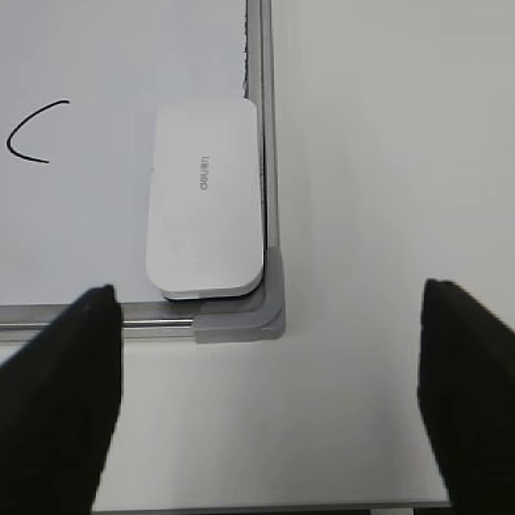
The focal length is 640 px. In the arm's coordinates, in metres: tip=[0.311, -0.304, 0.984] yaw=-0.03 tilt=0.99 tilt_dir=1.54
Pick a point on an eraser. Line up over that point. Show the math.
Eraser: at (203, 200)
Going straight down, the gripper lands at: (257, 498)
Gap right in the picture ≈ -0.032 m
Gap up in the picture ≈ 0.157 m
Picture right, in the arm's axes = (cos(yaw), sin(yaw)) = (cos(-0.03), sin(-0.03)) = (1.000, -0.030)
Picture up, in the arm's axes = (-sin(yaw), cos(yaw)) = (0.030, 1.000)
Move = gap right × picture right + gap up × picture up = -0.032 × (1.000, -0.030) + 0.157 × (0.030, 1.000) = (-0.027, 0.158) m
New position = tip + move = (0.311, -0.304) + (-0.027, 0.158) = (0.284, -0.146) m
Distance to move = √((-0.027)² + 0.158²) = 0.160 m
Already lined up (within 0.02 m)? 0.160 ≥ 0.02, so no
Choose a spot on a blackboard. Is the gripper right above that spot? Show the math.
Blackboard: at (46, 32)
Going straight down, the gripper lands at: (257, 498)
Gap right in the picture ≈ -0.160 m
Gap up in the picture ≈ 0.329 m
Picture right, in the arm's axes = (cos(yaw), sin(yaw)) = (cos(-0.03), sin(-0.03)) = (1.000, -0.030)
Picture up, in the arm's axes = (-sin(yaw), cos(yaw)) = (0.030, 1.000)
Move = gap right × picture right + gap up × picture up = -0.160 × (1.000, -0.030) + 0.329 × (0.030, 1.000) = (-0.150, 0.334) m
New position = tip + move = (0.311, -0.304) + (-0.150, 0.334) = (0.161, 0.030) m
Distance to move = √((-0.150)² + 0.334²) = 0.366 m
Lined up (within 0.02 m)? 0.366 ≥ 0.02, so no
